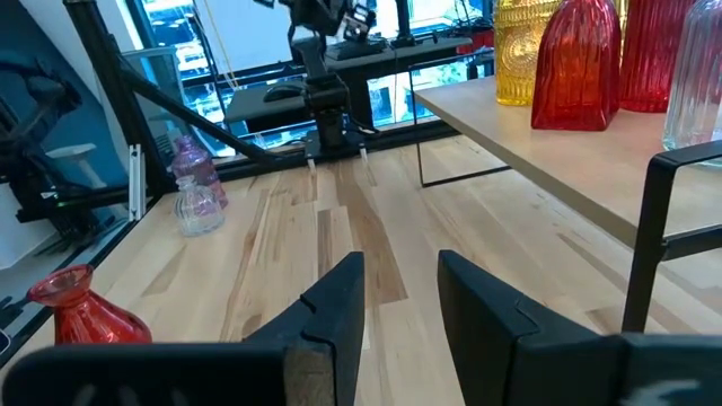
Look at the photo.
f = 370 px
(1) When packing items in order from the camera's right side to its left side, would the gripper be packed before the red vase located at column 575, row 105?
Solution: no
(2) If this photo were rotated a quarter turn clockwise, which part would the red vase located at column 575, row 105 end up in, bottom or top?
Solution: bottom
